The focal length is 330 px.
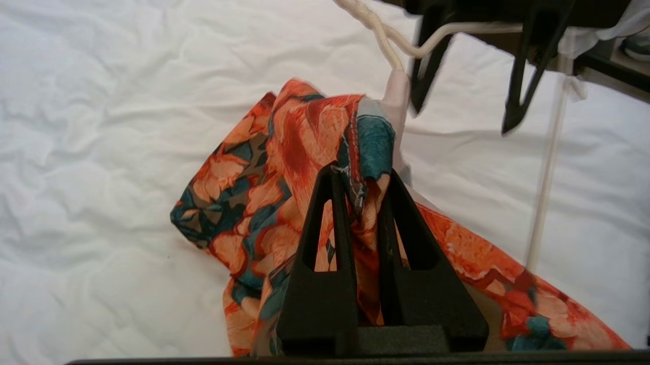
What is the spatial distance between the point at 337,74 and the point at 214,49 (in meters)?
0.184

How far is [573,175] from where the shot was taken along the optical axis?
1.247 ft

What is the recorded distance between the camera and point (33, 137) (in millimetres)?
418

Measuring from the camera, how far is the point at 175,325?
0.339 m

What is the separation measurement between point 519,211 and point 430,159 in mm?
117

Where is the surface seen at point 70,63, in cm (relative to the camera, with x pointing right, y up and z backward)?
(-36.4, 17.8, -47.2)

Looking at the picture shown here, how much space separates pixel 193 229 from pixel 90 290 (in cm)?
14.5

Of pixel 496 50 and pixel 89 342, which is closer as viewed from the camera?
pixel 89 342

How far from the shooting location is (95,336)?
1.107 ft

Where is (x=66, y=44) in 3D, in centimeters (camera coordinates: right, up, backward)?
(-38.5, 21.3, -49.0)

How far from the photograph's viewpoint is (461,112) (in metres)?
0.436

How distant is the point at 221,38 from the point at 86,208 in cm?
29.8

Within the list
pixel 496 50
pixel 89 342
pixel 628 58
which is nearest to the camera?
pixel 89 342

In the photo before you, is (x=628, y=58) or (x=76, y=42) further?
(x=628, y=58)

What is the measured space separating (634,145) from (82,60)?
2.441ft

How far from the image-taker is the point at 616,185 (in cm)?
37.4

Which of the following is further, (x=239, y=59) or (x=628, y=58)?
(x=628, y=58)

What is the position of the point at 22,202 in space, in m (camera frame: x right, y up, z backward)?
(-0.357, -0.019, -0.387)

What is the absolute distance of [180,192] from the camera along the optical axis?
15.15 inches

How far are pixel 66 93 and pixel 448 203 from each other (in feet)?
1.717

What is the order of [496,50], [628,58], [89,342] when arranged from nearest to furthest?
[89,342], [496,50], [628,58]

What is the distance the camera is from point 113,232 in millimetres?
368

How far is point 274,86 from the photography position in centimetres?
46.2
